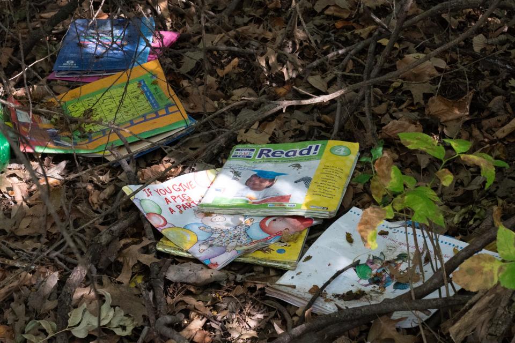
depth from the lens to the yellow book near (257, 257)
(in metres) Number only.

1.045

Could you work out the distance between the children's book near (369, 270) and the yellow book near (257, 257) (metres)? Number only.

0.151

